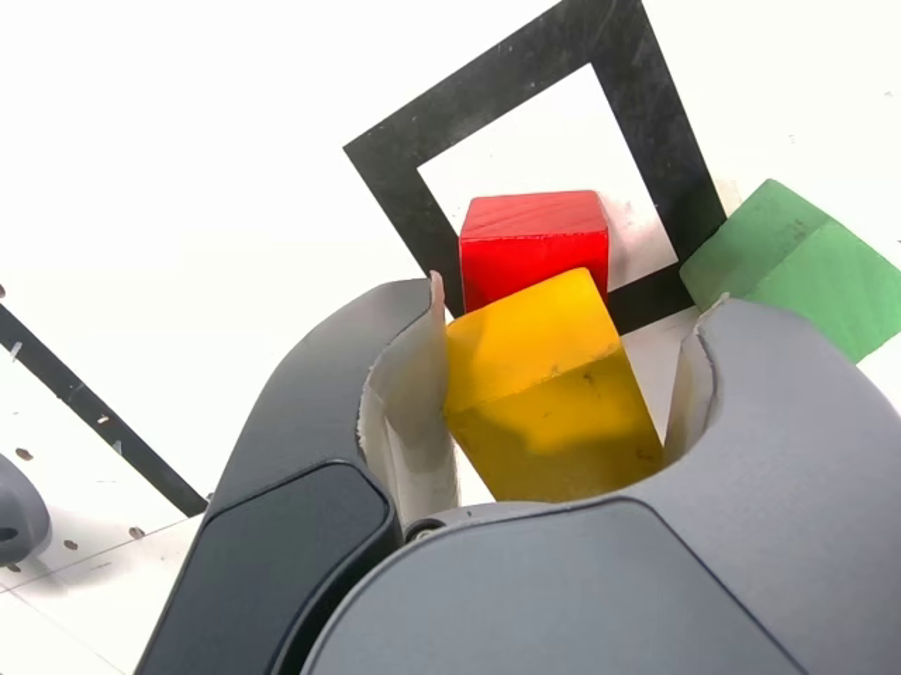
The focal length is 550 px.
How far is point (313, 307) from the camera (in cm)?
21.3
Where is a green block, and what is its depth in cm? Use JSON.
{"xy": [780, 253], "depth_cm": 14.2}
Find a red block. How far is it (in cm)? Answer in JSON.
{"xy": [521, 239], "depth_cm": 14.6}
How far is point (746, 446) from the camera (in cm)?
6.5
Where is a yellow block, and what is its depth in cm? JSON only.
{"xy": [545, 414], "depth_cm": 11.2}
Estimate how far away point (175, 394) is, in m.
0.247
